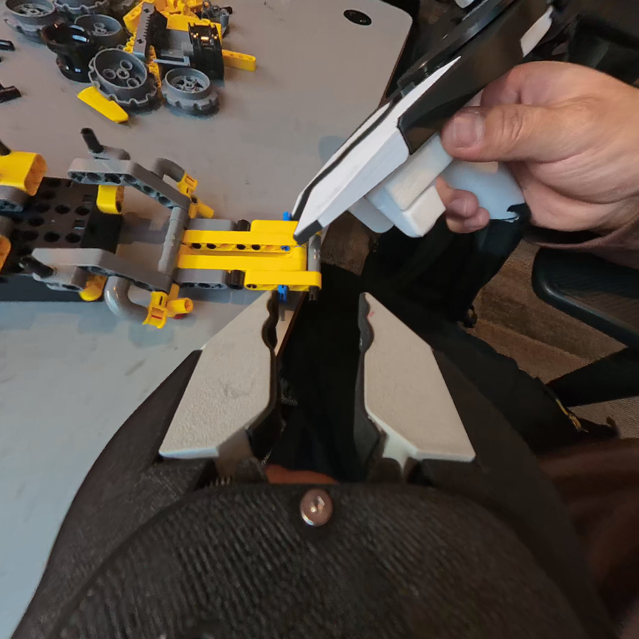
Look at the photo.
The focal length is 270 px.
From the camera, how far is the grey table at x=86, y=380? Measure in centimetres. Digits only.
12.1
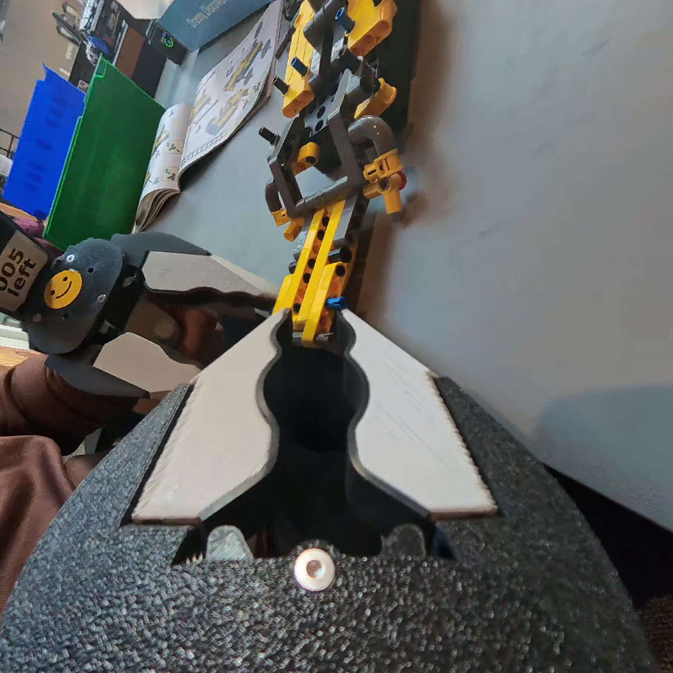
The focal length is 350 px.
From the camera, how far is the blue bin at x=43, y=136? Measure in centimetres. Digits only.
70.8
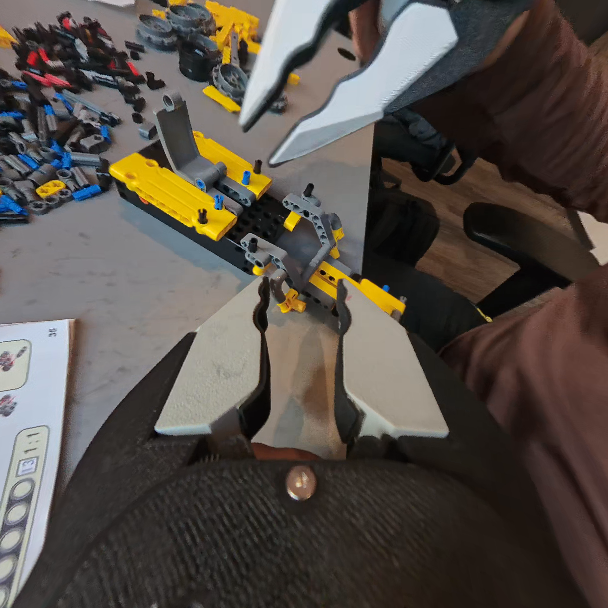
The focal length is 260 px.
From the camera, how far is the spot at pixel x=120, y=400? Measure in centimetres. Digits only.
13.0
